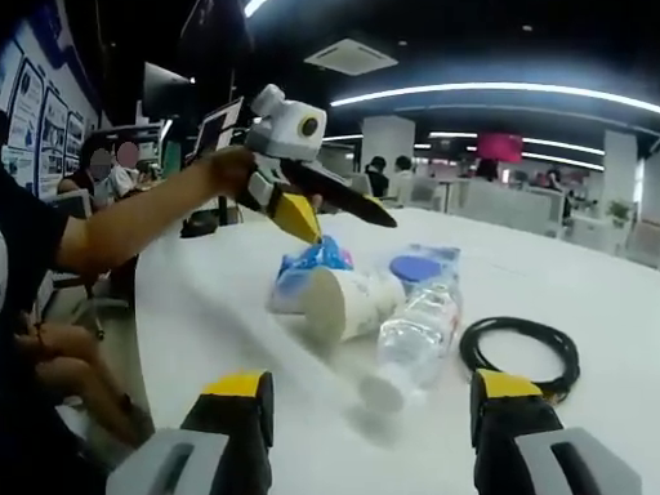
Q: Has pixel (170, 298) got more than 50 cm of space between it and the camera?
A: no
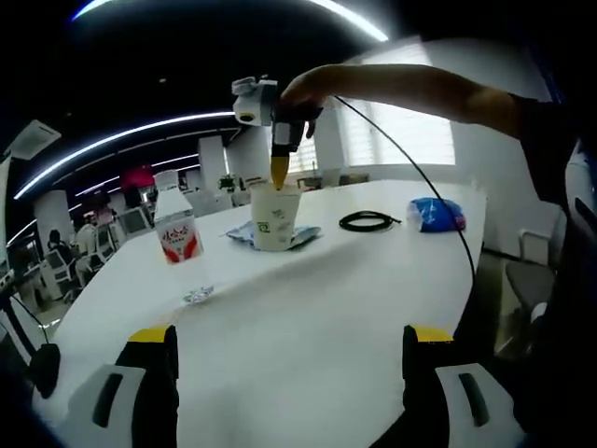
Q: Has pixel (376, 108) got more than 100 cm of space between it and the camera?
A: yes
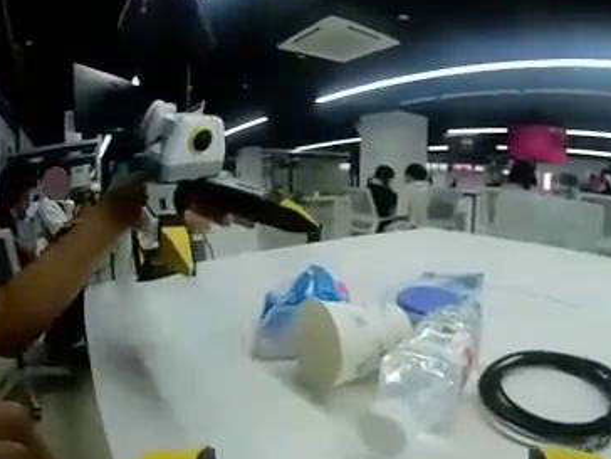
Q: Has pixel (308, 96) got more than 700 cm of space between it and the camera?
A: no
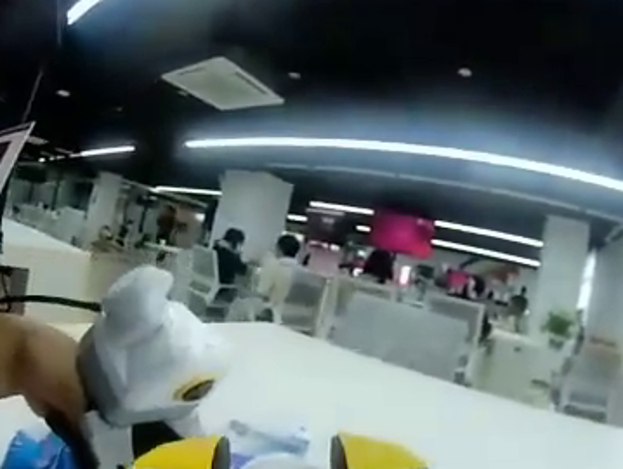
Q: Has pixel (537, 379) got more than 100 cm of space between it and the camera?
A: yes
